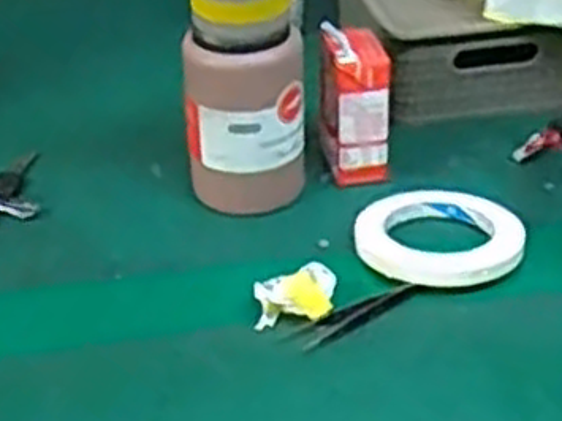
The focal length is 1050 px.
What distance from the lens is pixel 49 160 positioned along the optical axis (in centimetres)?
87.4

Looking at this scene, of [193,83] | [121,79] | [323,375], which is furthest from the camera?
[121,79]

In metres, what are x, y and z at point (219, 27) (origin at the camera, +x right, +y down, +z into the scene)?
(-0.044, -0.130, 0.748)

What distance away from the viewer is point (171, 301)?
0.72 metres

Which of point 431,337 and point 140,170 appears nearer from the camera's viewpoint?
point 431,337

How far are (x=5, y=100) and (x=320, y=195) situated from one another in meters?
0.32

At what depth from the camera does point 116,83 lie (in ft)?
3.18

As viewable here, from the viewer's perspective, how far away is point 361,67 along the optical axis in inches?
30.95

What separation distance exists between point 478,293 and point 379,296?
66 mm

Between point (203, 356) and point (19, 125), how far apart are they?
1.154ft

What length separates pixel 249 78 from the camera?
30.05 inches

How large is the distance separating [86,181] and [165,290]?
0.556ft

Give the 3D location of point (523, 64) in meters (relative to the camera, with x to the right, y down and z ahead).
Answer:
(0.198, -0.121, 0.896)

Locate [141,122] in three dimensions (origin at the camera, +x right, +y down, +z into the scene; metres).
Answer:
(-0.124, -0.078, 0.930)

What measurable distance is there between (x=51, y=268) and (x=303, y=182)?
0.679ft

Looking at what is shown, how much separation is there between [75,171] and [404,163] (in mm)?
268

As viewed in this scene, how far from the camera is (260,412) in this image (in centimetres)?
63.8

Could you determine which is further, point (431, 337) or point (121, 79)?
point (121, 79)

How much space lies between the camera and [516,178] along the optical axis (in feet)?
2.73

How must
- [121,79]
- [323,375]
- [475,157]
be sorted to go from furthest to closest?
[121,79] → [475,157] → [323,375]

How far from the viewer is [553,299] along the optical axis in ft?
2.36

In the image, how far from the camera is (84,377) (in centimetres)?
66.4

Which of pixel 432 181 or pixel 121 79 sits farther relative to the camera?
pixel 121 79
